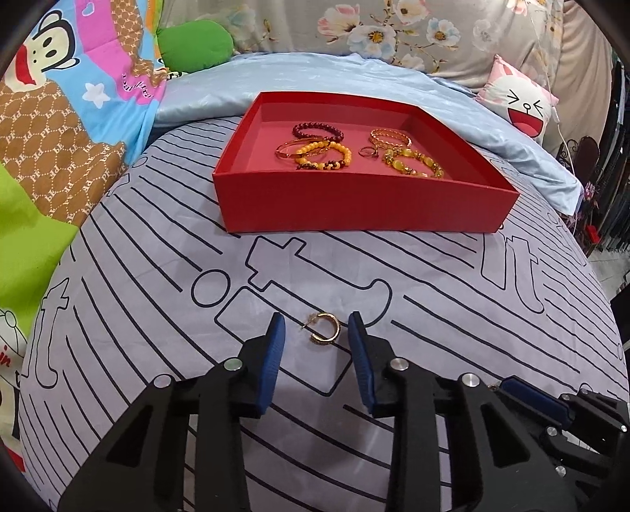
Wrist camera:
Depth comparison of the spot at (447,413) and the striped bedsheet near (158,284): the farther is the striped bedsheet near (158,284).
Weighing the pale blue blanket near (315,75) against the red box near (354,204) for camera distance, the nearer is the red box.
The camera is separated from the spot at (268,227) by 16.2 cm.
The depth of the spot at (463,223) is 17.2 cm.
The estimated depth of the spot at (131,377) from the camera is 9.3 cm.
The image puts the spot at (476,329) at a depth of 12.7 cm.
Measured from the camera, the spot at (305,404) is 10.0 cm away.
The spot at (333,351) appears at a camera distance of 11.8 cm.
